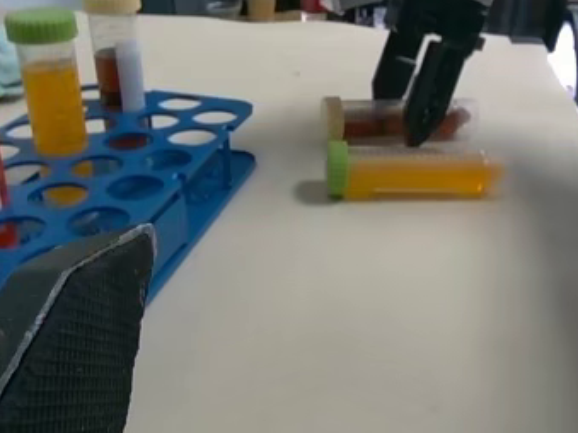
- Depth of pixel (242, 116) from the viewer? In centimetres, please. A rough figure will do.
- 42 centimetres, roughly.
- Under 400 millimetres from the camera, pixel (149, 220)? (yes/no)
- Yes
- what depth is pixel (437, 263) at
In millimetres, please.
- It's about 350 millimetres away.
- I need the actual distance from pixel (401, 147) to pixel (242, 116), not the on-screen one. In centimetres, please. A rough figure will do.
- About 11 centimetres, straight-line.
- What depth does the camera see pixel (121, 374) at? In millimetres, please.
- Maybe 87 millimetres.
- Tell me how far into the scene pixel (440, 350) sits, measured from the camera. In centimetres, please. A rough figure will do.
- Somewhere near 29 centimetres.
